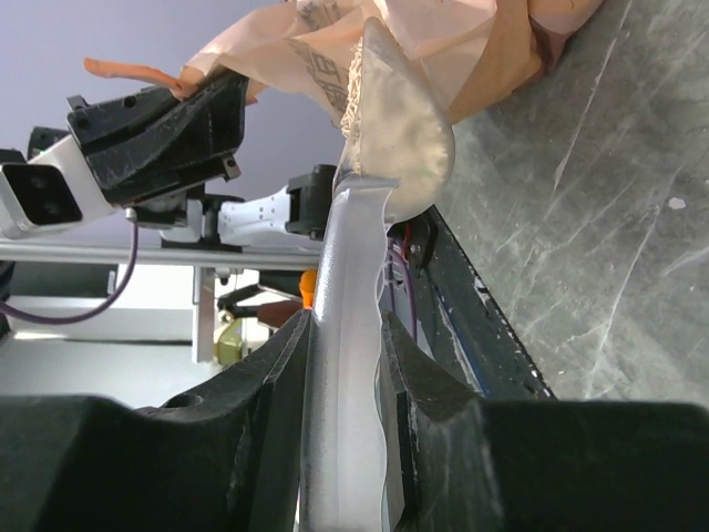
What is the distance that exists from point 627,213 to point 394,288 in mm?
401

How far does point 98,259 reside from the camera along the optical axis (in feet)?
2.747

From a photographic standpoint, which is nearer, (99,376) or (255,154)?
(255,154)

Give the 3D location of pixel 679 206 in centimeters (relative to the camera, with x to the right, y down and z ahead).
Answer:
(13.9, -2.5, 18.9)

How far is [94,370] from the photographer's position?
2991 mm

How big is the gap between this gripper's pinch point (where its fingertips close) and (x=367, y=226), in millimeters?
35

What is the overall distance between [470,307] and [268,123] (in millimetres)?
542

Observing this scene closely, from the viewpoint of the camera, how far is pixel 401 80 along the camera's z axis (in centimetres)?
17.6

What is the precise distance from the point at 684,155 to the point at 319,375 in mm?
184

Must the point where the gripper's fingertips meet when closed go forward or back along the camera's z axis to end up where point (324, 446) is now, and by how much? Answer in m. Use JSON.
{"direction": "back", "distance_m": 0.034}

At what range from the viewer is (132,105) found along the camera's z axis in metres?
0.282

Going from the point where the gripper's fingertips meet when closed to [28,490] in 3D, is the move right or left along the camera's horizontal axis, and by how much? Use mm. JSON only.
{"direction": "left", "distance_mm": 18}

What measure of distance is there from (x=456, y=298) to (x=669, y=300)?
0.742 ft

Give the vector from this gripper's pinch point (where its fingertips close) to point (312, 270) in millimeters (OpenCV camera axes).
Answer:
(-97, -3, 747)

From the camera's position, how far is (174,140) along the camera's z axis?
284 millimetres

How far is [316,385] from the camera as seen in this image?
12.4 cm

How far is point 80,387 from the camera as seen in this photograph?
286.2 cm

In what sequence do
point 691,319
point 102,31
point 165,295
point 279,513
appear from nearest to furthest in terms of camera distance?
point 279,513 → point 691,319 → point 102,31 → point 165,295

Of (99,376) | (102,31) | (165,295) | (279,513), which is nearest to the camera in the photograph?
(279,513)

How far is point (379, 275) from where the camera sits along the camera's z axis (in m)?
0.148

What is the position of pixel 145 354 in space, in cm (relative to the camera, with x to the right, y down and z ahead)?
(-160.4, 66.9, 320.0)

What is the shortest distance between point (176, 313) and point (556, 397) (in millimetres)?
3429

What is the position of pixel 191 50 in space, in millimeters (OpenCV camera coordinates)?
(-269, -334, 677)

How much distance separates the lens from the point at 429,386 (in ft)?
0.273

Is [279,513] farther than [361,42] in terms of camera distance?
No

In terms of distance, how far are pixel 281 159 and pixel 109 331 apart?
315.4 centimetres

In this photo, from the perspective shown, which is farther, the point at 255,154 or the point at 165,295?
the point at 165,295
